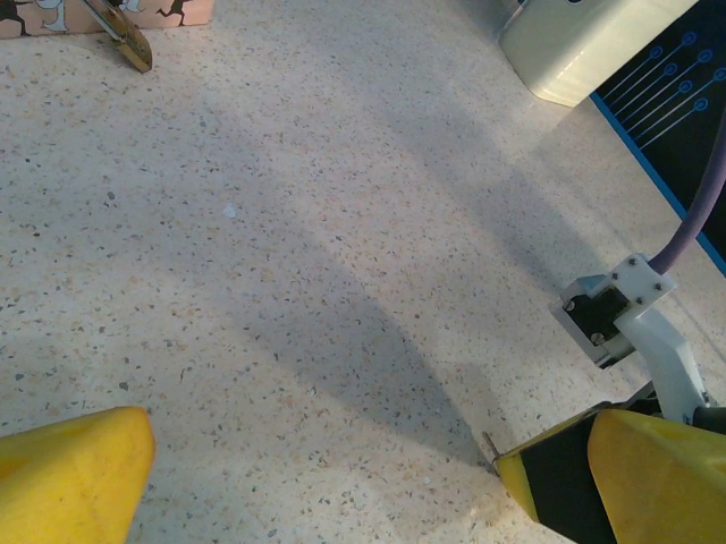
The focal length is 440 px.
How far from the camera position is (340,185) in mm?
326

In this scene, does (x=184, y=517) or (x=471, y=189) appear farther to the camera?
(x=471, y=189)

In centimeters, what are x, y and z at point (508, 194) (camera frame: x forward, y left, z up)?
(43.4, -14.3, 7.6)

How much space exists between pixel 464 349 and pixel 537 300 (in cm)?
10.5

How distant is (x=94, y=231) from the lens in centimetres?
22.3

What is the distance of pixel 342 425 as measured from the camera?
0.234 m

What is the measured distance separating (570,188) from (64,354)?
500 millimetres

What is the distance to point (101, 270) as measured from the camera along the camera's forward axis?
21.5cm

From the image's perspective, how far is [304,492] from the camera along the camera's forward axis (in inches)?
8.23

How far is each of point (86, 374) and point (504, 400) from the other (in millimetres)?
244

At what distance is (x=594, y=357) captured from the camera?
204mm

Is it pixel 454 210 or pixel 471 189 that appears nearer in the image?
pixel 454 210

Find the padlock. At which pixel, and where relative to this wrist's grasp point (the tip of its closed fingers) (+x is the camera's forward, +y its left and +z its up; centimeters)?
[126, 41], offset (17.4, 14.6, 17.5)

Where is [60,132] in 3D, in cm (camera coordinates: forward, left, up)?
(24.2, 16.7, 7.7)

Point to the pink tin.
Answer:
(170, 10)

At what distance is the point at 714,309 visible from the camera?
524mm

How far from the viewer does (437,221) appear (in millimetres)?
359

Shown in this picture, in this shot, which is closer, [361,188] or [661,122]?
[361,188]

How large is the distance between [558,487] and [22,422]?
23.5 cm
